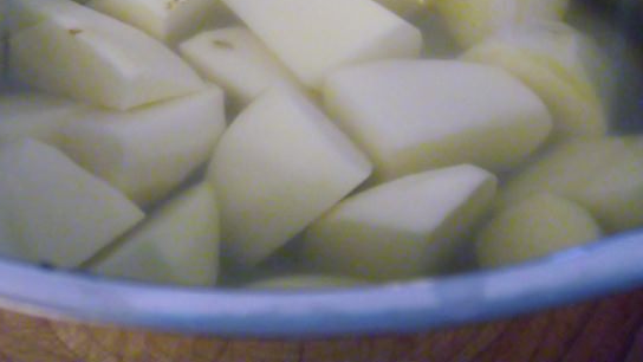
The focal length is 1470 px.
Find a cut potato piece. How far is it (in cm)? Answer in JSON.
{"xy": [435, 114], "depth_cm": 33.0}
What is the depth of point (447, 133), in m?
0.327
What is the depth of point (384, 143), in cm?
32.5
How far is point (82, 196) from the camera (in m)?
0.307
